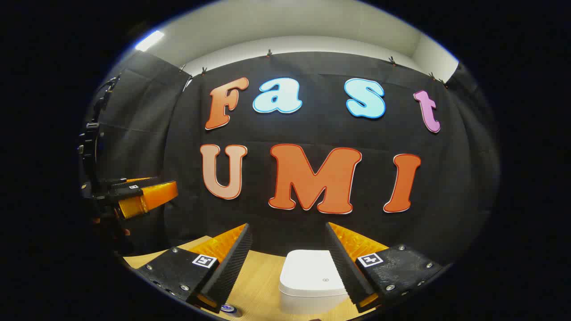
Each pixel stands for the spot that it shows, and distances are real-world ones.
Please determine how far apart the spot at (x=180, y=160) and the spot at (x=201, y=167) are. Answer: About 13.1 centimetres, straight-line.
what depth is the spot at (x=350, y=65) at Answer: 45.0 centimetres.
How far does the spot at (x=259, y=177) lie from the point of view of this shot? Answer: Depth: 52.8 centimetres.
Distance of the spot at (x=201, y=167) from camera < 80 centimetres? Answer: yes
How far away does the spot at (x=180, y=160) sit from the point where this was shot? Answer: I'd estimate 57.9 centimetres.
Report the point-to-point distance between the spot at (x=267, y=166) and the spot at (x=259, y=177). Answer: Straight line: 5.8 centimetres.
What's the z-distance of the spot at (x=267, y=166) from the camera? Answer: It's 51.9 centimetres away.
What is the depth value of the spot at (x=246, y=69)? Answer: Approximately 54.8 centimetres.
